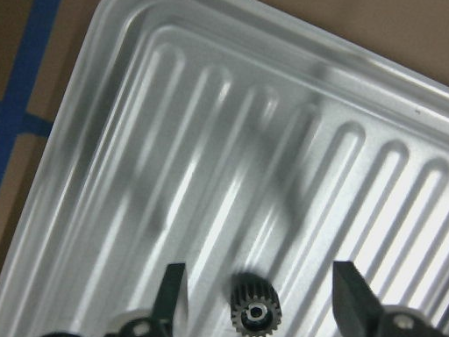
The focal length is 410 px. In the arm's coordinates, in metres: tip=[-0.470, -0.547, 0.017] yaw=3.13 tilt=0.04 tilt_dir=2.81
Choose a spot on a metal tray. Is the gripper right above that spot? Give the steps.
Metal tray: at (230, 139)
Spot straight below the gripper: (254, 265)
Error right in the picture ≈ -0.011 m
Error up in the picture ≈ 0.056 m
Picture right, in the arm's axes = (cos(yaw), sin(yaw)) = (cos(3.13), sin(3.13)) = (-1.000, 0.012)
Picture up, in the arm's axes = (-sin(yaw), cos(yaw)) = (-0.012, -1.000)
Move = error right · picture right + error up · picture up = -0.011 · (-1.000, 0.012) + 0.056 · (-0.012, -1.000) = (0.010, -0.056) m
New position = tip + move = (-0.470, -0.547) + (0.010, -0.056) = (-0.460, -0.603) m
Length of the move = √(0.010² + (-0.056)²) = 0.057 m
Lined up (within 0.02 m)? 0.057 ≥ 0.02, so no
